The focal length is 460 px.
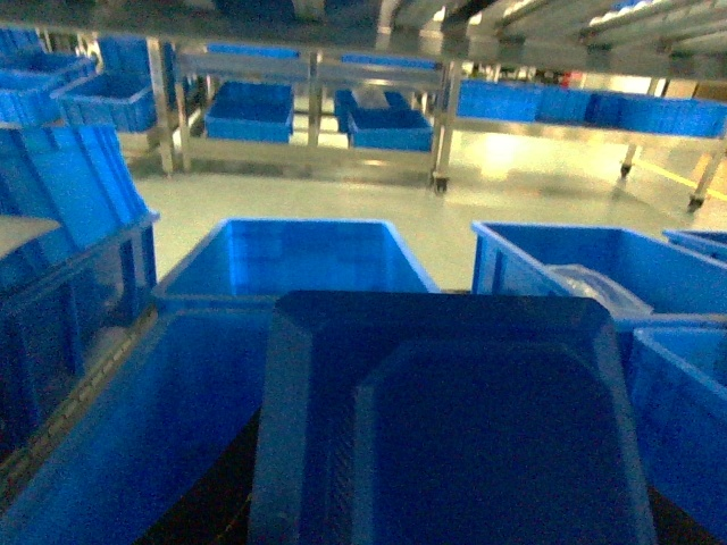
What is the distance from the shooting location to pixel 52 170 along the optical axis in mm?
581

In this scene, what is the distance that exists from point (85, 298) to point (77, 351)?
0.240 feet

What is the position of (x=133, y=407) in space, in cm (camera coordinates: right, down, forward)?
(-17.8, 9.2, 34.0)

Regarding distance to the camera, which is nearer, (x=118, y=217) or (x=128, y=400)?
(x=128, y=400)

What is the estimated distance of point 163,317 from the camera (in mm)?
442

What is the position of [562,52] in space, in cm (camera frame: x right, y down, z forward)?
(32.4, -39.7, 78.4)

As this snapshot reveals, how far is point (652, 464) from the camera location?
0.447 m

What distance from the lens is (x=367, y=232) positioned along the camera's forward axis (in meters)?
0.878

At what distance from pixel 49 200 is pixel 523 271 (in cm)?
65.1

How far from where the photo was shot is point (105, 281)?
672mm

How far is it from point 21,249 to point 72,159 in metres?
0.199

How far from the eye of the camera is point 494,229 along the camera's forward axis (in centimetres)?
92.0

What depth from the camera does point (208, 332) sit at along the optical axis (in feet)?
1.510

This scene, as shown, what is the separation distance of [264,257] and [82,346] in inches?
14.20

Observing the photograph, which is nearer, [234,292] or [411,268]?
[411,268]

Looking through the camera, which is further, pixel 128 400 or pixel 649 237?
pixel 649 237

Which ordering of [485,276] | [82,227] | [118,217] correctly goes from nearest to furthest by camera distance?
[82,227] < [118,217] < [485,276]

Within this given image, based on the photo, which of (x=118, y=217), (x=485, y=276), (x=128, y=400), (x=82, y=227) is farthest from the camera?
(x=485, y=276)

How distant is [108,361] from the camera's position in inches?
25.63

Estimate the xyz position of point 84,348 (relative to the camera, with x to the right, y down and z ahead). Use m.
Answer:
(-0.382, 0.085, 0.606)

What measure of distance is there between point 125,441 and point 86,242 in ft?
1.276

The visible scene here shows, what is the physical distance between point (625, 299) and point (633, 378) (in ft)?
0.821

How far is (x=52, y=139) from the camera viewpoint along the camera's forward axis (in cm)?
59.5
